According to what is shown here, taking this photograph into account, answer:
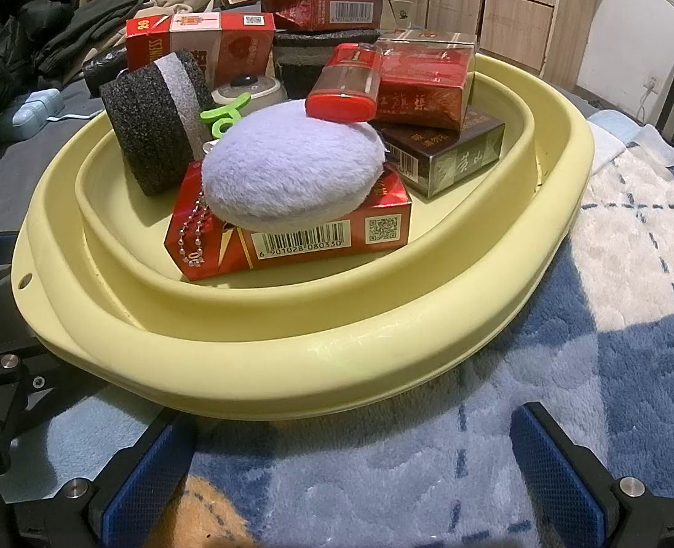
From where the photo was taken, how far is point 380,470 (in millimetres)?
90

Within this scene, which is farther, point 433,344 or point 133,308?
point 133,308

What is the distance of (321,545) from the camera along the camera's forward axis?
0.077m

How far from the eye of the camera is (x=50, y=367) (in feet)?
0.323

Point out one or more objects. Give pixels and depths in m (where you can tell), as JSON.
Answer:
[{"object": "Double Happiness box", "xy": [202, 42], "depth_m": 0.175}, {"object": "red lighter", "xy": [347, 85], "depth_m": 0.112}, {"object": "black foam cylinder", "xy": [153, 125], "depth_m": 0.140}, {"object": "lavender plush puff", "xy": [288, 168], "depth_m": 0.097}, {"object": "pale yellow basin", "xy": [288, 371], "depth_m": 0.074}, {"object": "red cigarette box", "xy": [301, 242]}]

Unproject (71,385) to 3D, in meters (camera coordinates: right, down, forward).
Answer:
(-0.093, 0.037, 0.104)

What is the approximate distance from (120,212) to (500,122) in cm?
19.2

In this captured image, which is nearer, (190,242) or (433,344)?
(433,344)

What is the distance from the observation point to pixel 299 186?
3.84 inches

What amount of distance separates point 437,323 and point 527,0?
1.770 meters

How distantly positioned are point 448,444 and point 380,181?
0.089m

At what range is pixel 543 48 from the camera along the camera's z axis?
4.034ft

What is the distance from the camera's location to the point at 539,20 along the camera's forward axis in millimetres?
1155

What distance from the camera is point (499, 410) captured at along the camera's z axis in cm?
9.8

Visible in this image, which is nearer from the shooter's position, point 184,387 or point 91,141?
point 184,387

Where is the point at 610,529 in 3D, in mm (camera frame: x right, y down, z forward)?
(54, 50, 47)

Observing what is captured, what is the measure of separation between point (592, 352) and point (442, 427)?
5.9cm

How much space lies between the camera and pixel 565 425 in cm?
9.0
